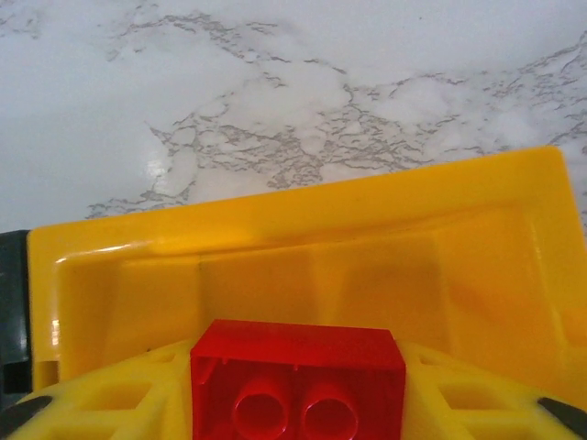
Question: In this image, is the surface at (244, 198) over 15 centimetres away from the camera?
1. Yes 2. No
Answer: 2

Question: Please identify which of the surface at (319, 177) and the surface at (584, 294) is nearest the camera.
1. the surface at (584, 294) 2. the surface at (319, 177)
Answer: 1

Question: So which is further, the surface at (518, 87) or the surface at (19, 269)?
1. the surface at (518, 87) 2. the surface at (19, 269)
Answer: 1

Question: Find out if the surface at (365, 224) is farther than 14 centimetres from the camera
1. Yes 2. No
Answer: 2

